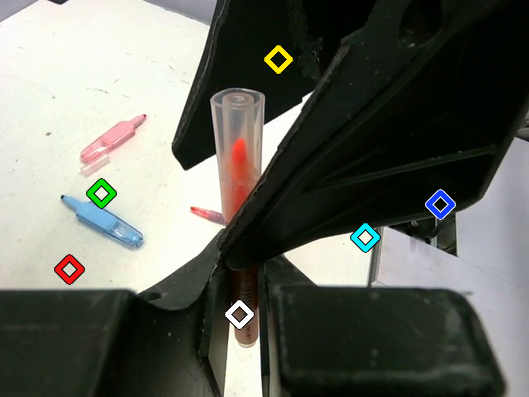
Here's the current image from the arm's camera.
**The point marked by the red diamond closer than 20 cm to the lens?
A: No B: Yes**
A

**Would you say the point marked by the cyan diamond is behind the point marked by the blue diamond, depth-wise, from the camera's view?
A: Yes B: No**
A

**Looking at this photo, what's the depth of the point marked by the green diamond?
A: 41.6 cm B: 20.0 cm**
A

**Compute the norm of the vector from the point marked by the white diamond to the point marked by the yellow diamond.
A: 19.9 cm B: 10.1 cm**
B

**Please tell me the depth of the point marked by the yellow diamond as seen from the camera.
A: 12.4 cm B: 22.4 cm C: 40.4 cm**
A

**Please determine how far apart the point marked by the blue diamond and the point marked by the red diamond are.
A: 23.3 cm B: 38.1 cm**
B

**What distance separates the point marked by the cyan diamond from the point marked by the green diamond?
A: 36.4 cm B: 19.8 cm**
A

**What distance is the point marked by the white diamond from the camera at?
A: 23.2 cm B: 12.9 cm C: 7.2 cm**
B

